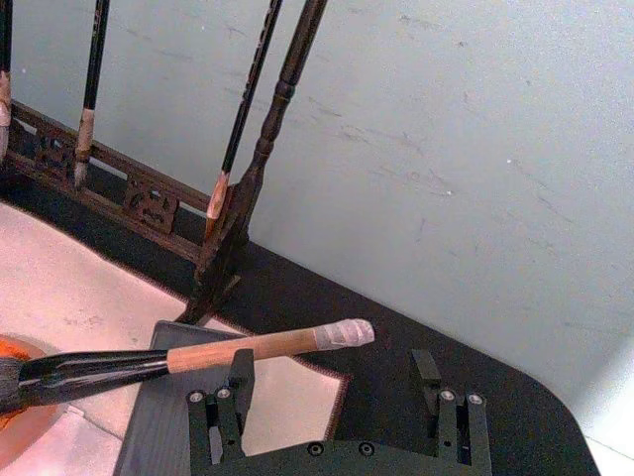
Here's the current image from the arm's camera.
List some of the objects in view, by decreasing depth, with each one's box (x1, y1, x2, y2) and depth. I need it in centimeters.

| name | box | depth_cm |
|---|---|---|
| dark wooden brush rack | [0, 0, 327, 323] | 32.1 |
| pink felt mat | [0, 202, 347, 454] | 30.7 |
| thin hanging paintbrush | [74, 0, 110, 189] | 30.3 |
| thin hanging paintbrush | [205, 0, 282, 240] | 28.7 |
| dark gray tray | [114, 321, 240, 476] | 22.1 |

